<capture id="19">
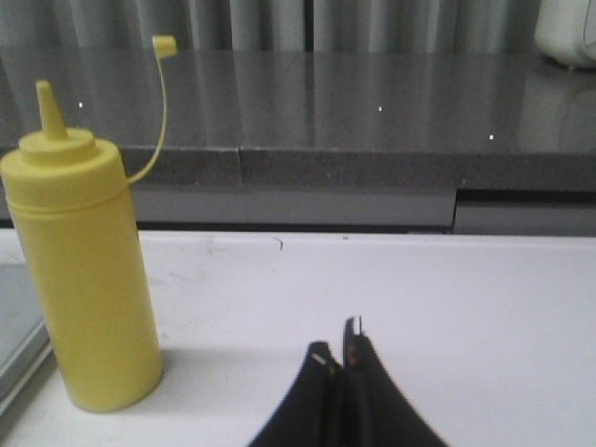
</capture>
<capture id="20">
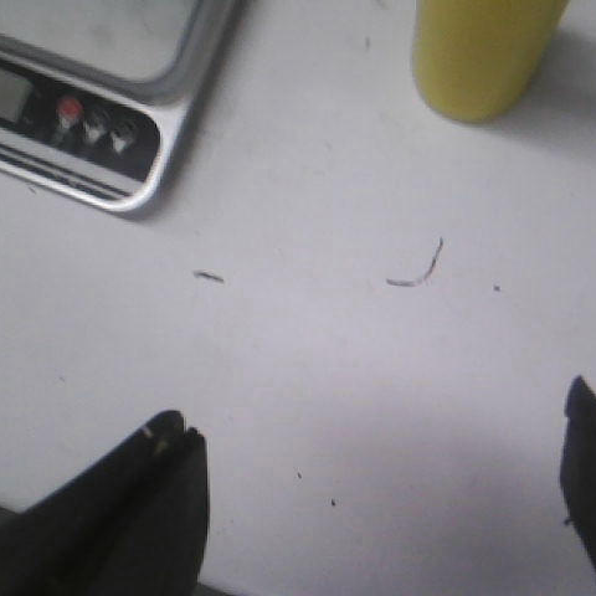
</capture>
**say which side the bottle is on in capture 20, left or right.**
right

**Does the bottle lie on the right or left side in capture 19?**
left

